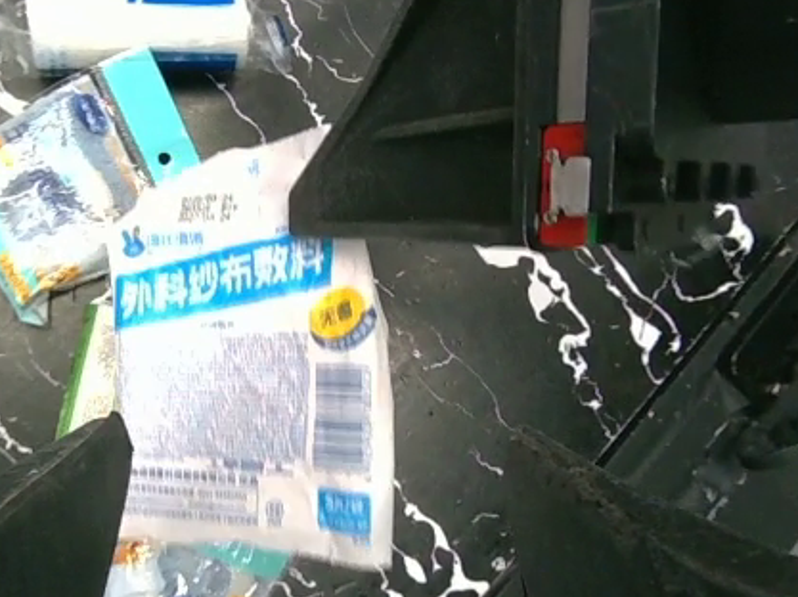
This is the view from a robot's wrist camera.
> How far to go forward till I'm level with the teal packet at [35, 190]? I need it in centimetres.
The teal packet at [35, 190]: 13.7 cm.
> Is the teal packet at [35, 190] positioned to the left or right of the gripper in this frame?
That's left.
